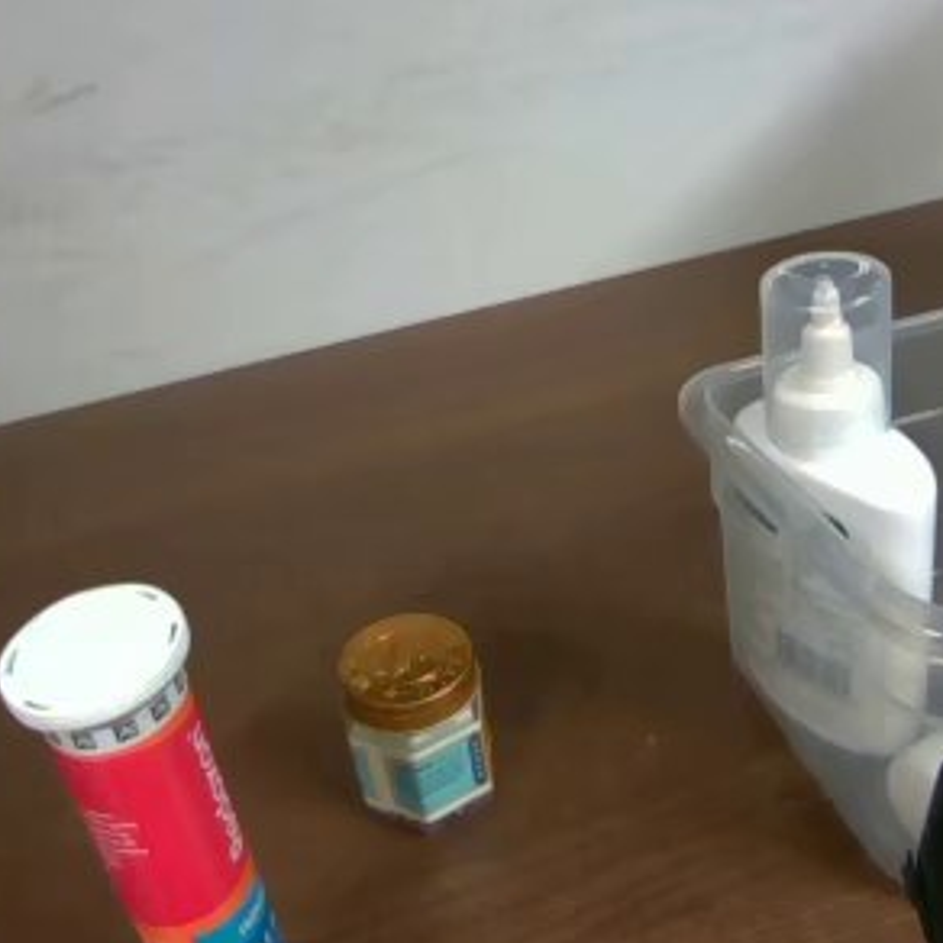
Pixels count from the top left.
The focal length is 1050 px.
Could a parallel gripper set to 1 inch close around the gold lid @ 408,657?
no
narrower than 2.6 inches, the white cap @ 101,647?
yes
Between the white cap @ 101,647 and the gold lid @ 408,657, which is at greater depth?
the gold lid
